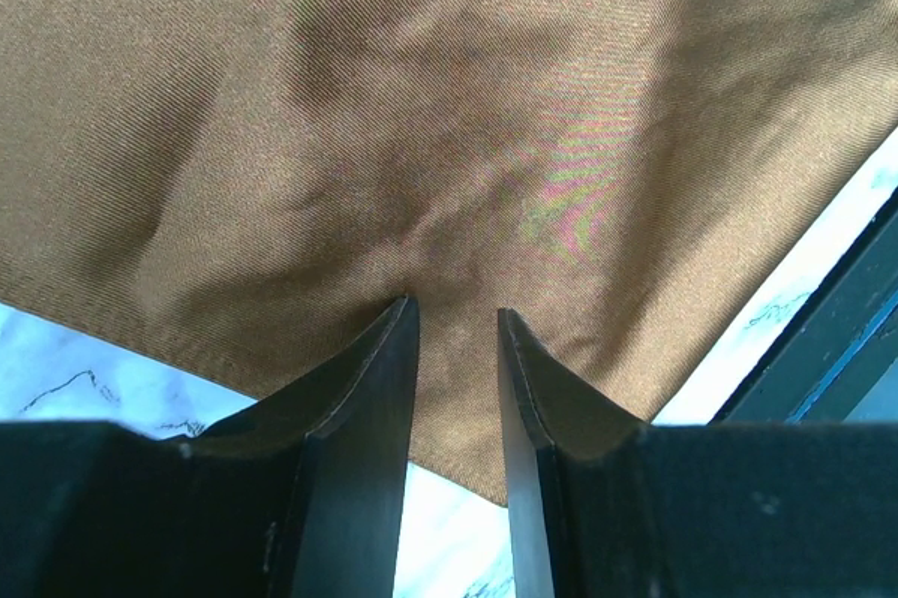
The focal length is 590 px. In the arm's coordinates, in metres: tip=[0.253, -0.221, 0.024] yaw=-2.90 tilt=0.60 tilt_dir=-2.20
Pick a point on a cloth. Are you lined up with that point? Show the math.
Cloth: pixel (294, 104)
Where the gripper would land if it went straight down: (436, 303)
Error right in the picture ≈ -0.029 m
Error up in the picture ≈ 0.058 m
Picture right, in the arm's axes = (cos(yaw), sin(yaw)) = (cos(-2.90), sin(-2.90)) = (-0.971, -0.239)
Picture up, in the arm's axes = (-sin(yaw), cos(yaw)) = (0.239, -0.971)
Move = error right · picture right + error up · picture up = -0.029 · (-0.971, -0.239) + 0.058 · (0.239, -0.971) = (0.042, -0.049) m
Goal = tip + move = (0.253, -0.221) + (0.042, -0.049) = (0.295, -0.270) m
Distance to move = √(0.042² + (-0.049)²) = 0.065 m
Lined up (within 0.02 m)? 0.065 ≥ 0.02, so no
